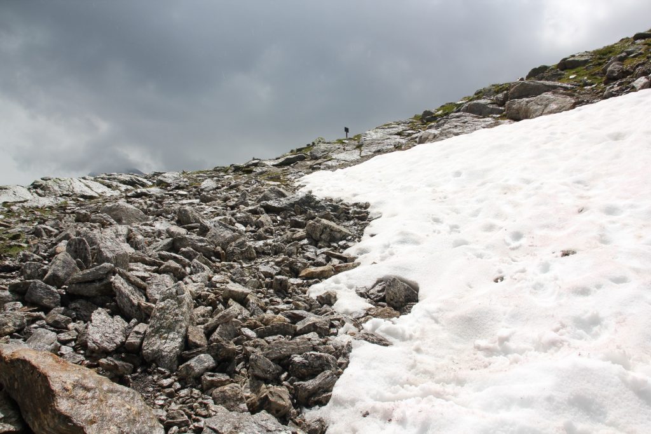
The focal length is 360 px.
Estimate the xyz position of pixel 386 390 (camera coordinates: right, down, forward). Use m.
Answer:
(1.17, 3.32, 6.81)

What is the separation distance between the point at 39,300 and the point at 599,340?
12.2 metres

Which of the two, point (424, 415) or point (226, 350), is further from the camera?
point (226, 350)

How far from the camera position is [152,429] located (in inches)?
217

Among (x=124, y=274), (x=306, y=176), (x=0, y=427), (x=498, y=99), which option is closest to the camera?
(x=0, y=427)

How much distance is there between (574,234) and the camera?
10.9 m

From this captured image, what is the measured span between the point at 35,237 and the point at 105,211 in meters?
2.94

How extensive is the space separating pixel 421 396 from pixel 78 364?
257 inches

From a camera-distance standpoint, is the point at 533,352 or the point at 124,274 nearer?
the point at 533,352

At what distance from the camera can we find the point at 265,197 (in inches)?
786

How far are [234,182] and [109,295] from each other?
20.2 m

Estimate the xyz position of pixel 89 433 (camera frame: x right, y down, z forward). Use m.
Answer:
(-3.30, 3.03, 4.98)

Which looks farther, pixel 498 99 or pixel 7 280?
pixel 498 99

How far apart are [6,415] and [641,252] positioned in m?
13.6

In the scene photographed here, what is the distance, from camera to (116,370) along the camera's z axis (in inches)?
266

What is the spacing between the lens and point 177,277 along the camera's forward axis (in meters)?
10.5

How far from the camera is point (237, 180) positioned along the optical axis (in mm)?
30016

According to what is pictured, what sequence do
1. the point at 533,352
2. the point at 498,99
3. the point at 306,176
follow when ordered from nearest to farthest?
the point at 533,352, the point at 306,176, the point at 498,99

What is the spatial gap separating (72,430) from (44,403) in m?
0.64

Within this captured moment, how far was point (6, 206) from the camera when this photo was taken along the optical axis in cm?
2047

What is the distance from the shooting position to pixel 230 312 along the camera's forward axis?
8.25 meters

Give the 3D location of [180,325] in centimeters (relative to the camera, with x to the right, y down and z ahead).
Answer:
(-316, 235, 775)

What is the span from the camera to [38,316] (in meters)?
8.09
